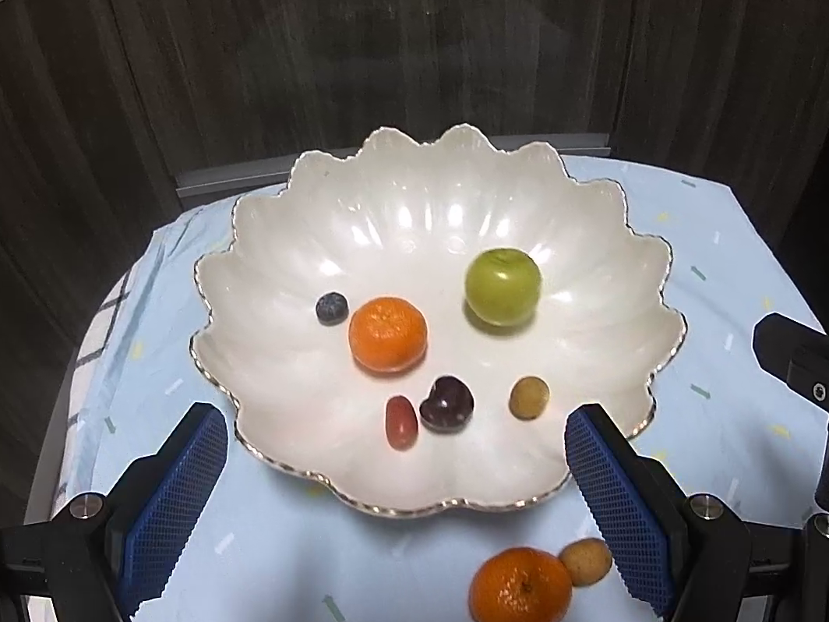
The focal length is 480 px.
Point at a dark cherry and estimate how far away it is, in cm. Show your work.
Location: (447, 403)
Edges: (432, 431), (463, 384)
Size in pixels = √((463 − 432)² + (431 − 384)²) = 56 px
True size ≈ 3.1 cm
Depth = focal length × true size / size in pixels = 480 × 3.1 / 56 = 26.6 cm
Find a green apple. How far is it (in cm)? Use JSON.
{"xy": [502, 287], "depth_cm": 27.8}
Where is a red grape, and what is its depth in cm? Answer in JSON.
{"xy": [399, 422], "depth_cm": 24.8}
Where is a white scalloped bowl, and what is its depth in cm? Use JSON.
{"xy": [588, 249], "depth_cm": 31.2}
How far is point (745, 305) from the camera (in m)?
0.298
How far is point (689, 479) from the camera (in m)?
0.221
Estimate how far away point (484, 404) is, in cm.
26.9
